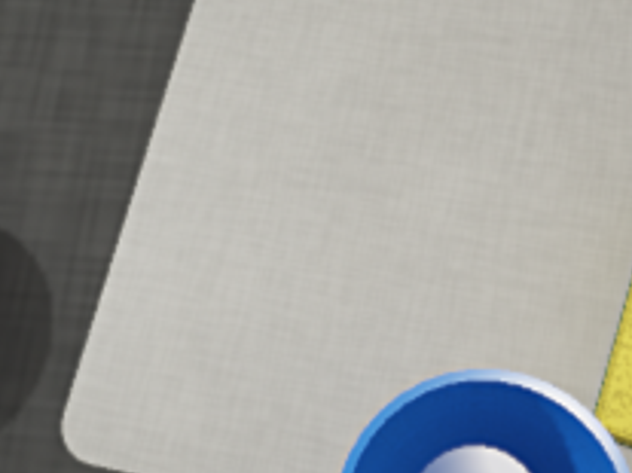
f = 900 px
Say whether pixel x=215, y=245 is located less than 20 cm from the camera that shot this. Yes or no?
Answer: no
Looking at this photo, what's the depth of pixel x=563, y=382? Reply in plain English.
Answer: Pixel x=563, y=382 is at a depth of 35.8 cm.
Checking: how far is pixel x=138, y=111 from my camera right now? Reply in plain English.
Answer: Pixel x=138, y=111 has a depth from the camera of 42.1 cm.
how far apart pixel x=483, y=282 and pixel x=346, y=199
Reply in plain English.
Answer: The distance separating pixel x=483, y=282 and pixel x=346, y=199 is roughly 7.0 cm.
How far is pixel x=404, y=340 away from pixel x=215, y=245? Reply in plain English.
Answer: In the real scene, pixel x=404, y=340 and pixel x=215, y=245 are separated by 9.2 cm, point to point.
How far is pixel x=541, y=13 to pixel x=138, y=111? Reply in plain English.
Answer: The distance of pixel x=541, y=13 from pixel x=138, y=111 is about 19.1 cm.
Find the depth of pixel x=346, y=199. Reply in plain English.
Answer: The camera's distance to pixel x=346, y=199 comes out to 39.4 cm.
